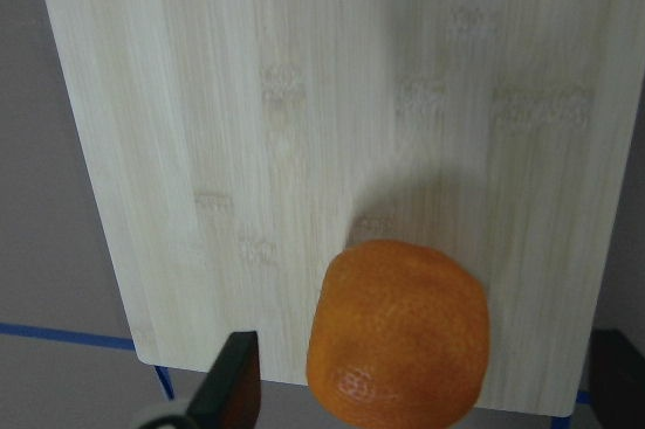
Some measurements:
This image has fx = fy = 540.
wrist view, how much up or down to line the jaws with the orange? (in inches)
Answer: down: 0.7
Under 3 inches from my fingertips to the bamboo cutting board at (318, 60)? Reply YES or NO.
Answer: NO
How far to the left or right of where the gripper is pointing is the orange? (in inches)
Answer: left: 0.2
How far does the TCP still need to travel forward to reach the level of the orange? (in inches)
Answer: 1.3
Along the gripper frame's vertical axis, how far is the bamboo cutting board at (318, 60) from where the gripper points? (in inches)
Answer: up: 3.4
